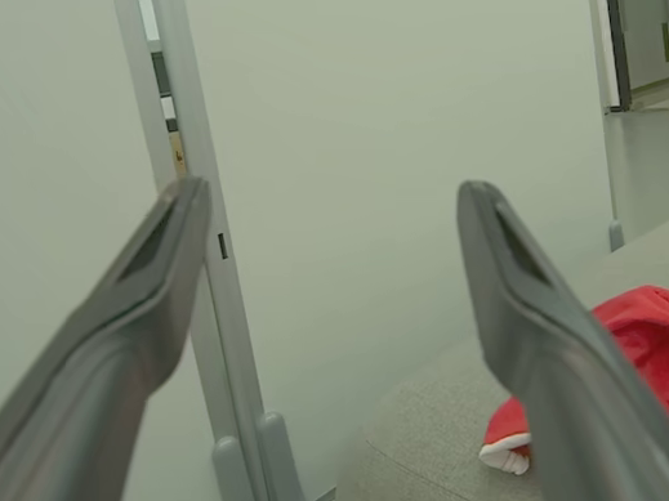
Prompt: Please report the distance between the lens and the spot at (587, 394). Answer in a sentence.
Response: The camera sees the spot at (587, 394) at a depth of 2.8 in.

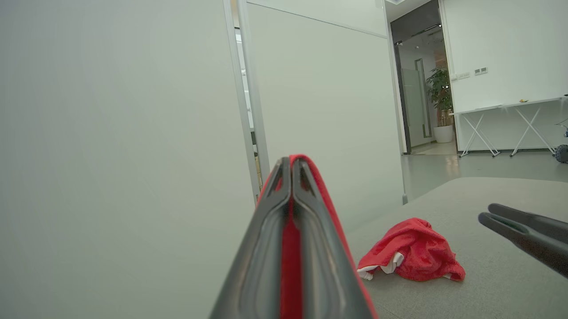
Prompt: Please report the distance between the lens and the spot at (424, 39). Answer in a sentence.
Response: The camera sees the spot at (424, 39) at a depth of 173.0 in.

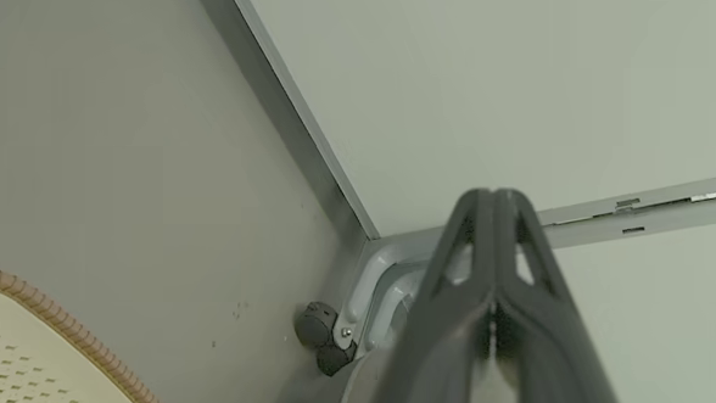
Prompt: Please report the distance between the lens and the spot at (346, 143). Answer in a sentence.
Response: The camera sees the spot at (346, 143) at a depth of 35.3 in.

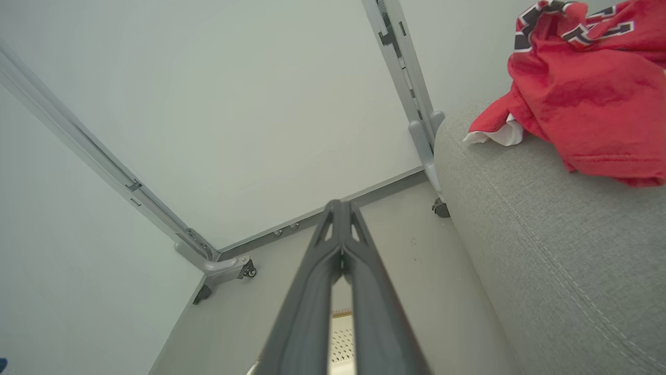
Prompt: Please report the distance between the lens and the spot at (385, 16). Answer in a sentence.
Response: The camera sees the spot at (385, 16) at a depth of 25.3 in.

